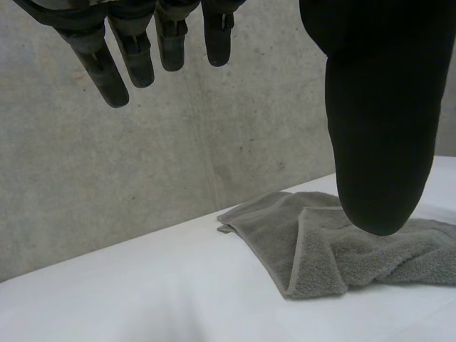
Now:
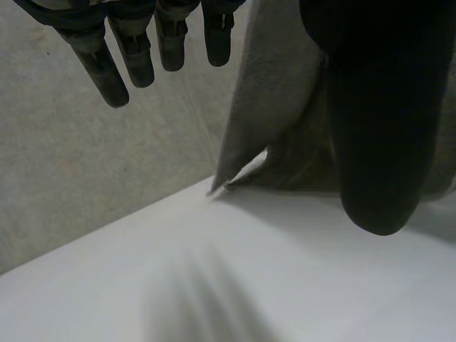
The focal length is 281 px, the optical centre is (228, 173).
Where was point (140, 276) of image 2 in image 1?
[134, 305]
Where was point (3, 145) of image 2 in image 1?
[31, 164]
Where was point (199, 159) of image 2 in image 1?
[202, 197]
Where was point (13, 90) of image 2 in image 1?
[49, 118]
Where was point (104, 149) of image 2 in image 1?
[117, 178]
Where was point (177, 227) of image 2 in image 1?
[173, 262]
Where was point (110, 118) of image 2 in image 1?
[127, 151]
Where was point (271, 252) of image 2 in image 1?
[251, 302]
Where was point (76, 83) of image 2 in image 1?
[103, 117]
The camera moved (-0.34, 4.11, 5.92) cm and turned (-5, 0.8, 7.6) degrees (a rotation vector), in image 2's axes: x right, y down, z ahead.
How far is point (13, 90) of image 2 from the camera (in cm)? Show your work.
In image 1: (49, 118)
Lens distortion: small
Corrected for the turn = (49, 118) rotated by (5, -0.8, -7.6) degrees = (33, 117)
Disparity in y = 117 - 90 = 27 px
Pixels from centre = 117 - 173 = -56 px
Depth = (focal length * move down - pixels from centre * move ahead) / disparity = (281 * 4.11 - (-56) * 5.92) / 27 = (1154.91 - (-331.52)) / 27 = 1486.43 / 27 = 55.1 cm
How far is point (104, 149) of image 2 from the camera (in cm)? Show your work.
In image 1: (117, 178)
Lens distortion: small
Corrected for the turn = (117, 178) rotated by (5, -0.8, -7.6) degrees = (112, 168)
Disparity in y = 168 - 149 = 19 px
Pixels from centre = 168 - 173 = -5 px
Depth = (focal length * move down - pixels from centre * move ahead) / disparity = (281 * 4.11 - (-5) * 5.92) / 19 = (1154.91 - (-29.6)) / 19 = 1184.51 / 19 = 62.3 cm
